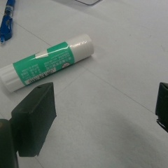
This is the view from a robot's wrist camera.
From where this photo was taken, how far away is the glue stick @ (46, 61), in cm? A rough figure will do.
15 cm.
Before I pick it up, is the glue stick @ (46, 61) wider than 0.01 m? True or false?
True.
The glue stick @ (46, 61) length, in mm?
97 mm.
